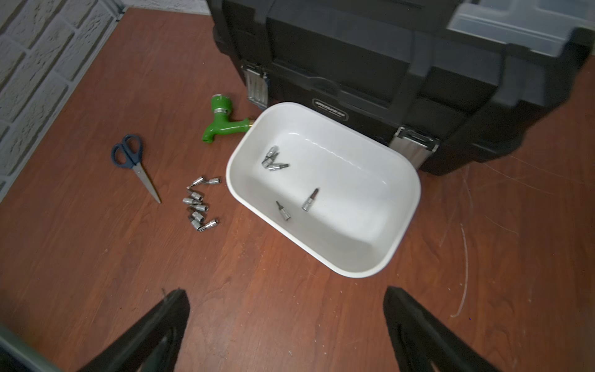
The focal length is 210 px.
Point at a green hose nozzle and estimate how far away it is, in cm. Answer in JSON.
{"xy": [222, 127], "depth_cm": 37.8}
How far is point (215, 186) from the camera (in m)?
0.37
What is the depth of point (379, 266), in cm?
23.5
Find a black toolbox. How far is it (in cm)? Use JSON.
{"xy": [430, 87], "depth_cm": 20.3}
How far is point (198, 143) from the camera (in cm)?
40.0
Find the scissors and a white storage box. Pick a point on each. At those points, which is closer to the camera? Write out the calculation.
Scissors: at (133, 158), depth ≈ 40.6 cm
White storage box: at (352, 228), depth ≈ 31.4 cm
Compare the depths: 31.4 < 40.6
Answer: white storage box
